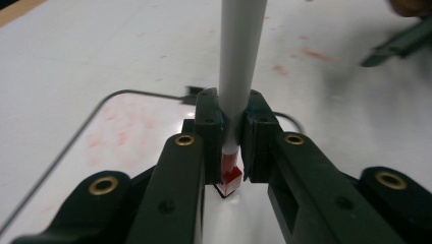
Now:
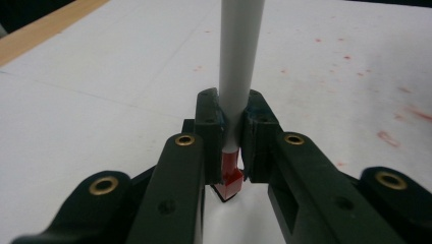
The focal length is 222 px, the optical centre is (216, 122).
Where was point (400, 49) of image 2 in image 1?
[312, 9]
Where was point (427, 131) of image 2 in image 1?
[312, 63]
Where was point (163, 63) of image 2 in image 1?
[114, 32]
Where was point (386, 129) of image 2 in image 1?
[282, 64]
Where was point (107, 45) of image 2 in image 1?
[67, 22]
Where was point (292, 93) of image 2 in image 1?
[216, 45]
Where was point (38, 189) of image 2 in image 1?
[8, 121]
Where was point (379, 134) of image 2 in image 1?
[275, 68]
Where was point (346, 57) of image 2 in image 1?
[267, 18]
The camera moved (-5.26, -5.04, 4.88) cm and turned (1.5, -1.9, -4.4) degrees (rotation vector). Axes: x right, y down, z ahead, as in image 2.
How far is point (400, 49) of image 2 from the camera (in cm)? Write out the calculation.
Same point in image 1: (312, 9)
Lens distortion: small
Corrected for the turn = (312, 9) rotated by (-1.5, 1.9, 4.4) degrees = (328, 22)
Disparity in x = 328 - 400 = -72 px
Pixels from centre = 328 - 216 = 112 px
Depth = (focal length × move right - pixels from centre × move ahead) / disparity = (222 × (-5.26) - 112 × 4.88) / (-72) = (-1167.72 - 546.56) / (-72) = -1714.28 / (-72) = 23.8 cm
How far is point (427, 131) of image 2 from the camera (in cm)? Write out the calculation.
Same point in image 1: (312, 63)
Lens distortion: small
Corrected for the turn = (312, 63) rotated by (-1.5, 1.9, 4.4) degrees = (324, 76)
Disparity in x = 324 - 427 = -103 px
Pixels from centre = 324 - 216 = 108 px
Depth = (focal length × move right - pixels from centre × move ahead) / disparity = (222 × (-5.26) - 108 × 4.88) / (-103) = (-1167.72 - 527.04) / (-103) = -1694.76 / (-103) = 16.5 cm
